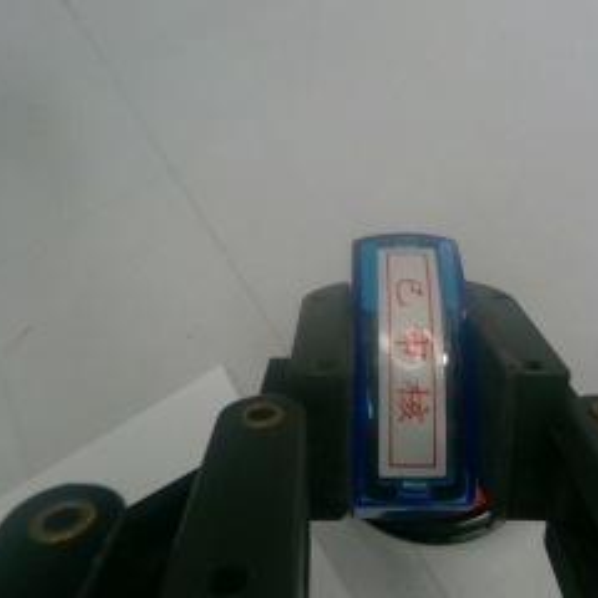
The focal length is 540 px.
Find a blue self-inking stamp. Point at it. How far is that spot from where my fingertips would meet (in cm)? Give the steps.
Where the fingertips would meet: pixel (398, 329), depth ~ 11.2 cm
Blue self-inking stamp: pixel (412, 377), depth ~ 8.9 cm
Ahead = object depth - fingertip depth = 8.9 - 11.2 = -2.3 cm
Right of the fingertips ~ 0.1 cm
Down from the fingertips ~ 0.6 cm
Distance = sqrt(ahead**2 + right**2 + down**2) = sqrt((-2.3)**2 + 0.1**2 + 0.6**2) = 2.4 cm
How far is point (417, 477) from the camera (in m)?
0.086
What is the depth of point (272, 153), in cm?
23.5
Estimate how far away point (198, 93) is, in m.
0.256
